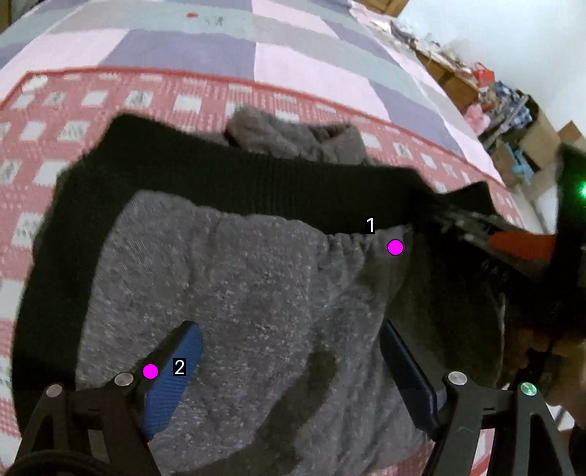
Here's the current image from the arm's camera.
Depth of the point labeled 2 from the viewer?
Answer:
6.8 cm
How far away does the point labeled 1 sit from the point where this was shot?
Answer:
19.7 cm
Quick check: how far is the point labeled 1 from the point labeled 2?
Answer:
20.2 cm
